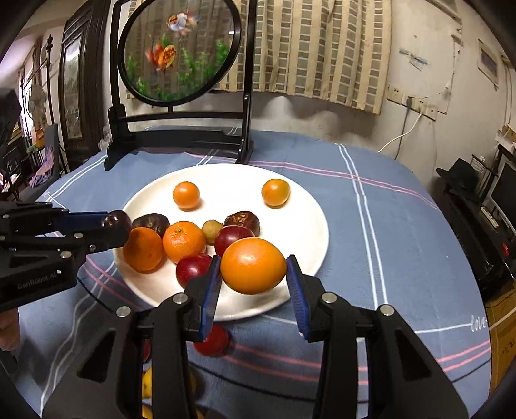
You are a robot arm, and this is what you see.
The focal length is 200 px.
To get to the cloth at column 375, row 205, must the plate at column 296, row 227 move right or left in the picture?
Right.
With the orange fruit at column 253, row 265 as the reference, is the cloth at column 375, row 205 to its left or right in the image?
Right.
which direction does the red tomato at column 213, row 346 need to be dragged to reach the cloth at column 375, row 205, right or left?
Right.
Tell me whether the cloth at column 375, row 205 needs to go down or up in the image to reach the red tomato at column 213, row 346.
Down.
